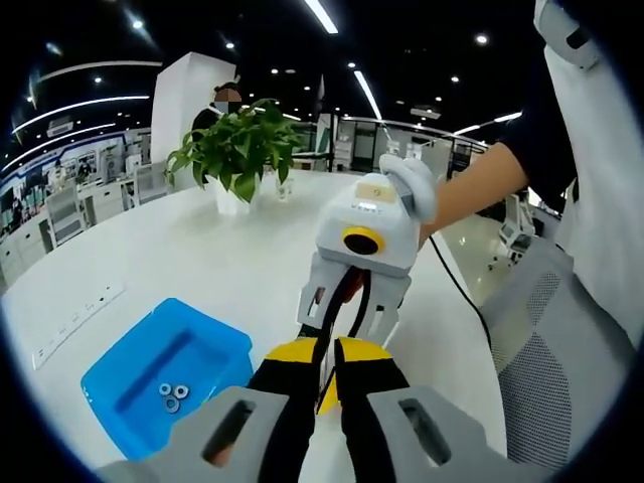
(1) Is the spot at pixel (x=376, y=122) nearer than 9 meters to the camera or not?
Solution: yes
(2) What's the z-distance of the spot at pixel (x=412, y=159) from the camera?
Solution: Somewhere near 0.13 meters.
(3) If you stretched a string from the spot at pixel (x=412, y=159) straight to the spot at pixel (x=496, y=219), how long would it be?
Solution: I'd say 5.91 meters.
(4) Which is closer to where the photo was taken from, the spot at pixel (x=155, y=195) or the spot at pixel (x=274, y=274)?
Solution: It's the spot at pixel (x=274, y=274).
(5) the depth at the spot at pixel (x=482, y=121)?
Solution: The spot at pixel (x=482, y=121) sits about 3.82 meters away.
